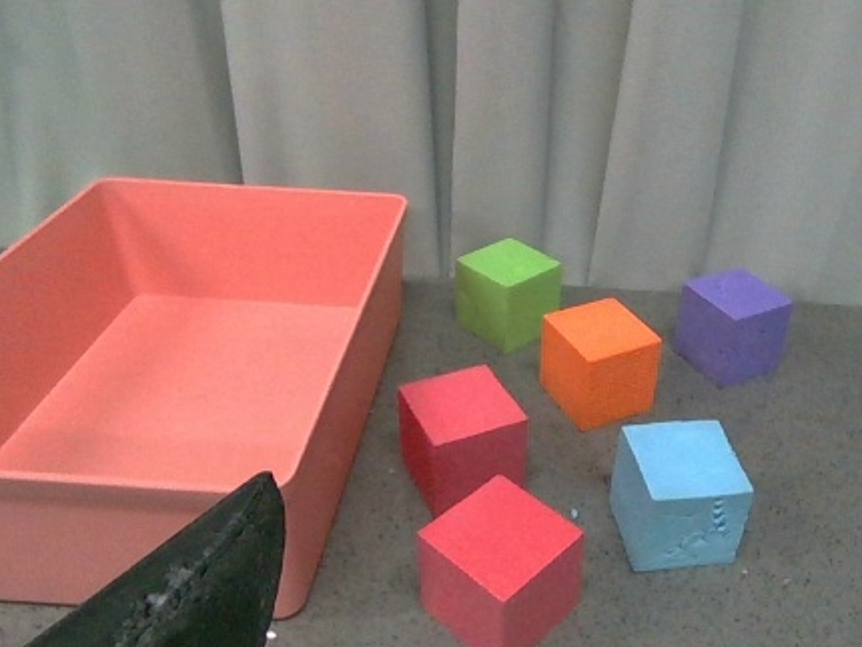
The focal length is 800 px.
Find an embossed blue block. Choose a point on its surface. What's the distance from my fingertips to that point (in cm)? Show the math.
Where the fingertips would meet: at (619, 503), depth ≈ 10.2 cm
Embossed blue block: at (680, 497), depth ≈ 41.9 cm
Forward = object depth − fingertip depth = 41.9 − 10.2 = 31.7 cm
Right of the fingertips ≈ 6.4 cm
Down from the fingertips ≈ 5.5 cm
Total distance = √(forward² + right² + down²) = √(31.7² + 6.4² + 5.5²) = 32.8 cm
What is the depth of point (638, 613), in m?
0.425
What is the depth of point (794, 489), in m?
0.516
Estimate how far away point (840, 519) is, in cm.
49.3
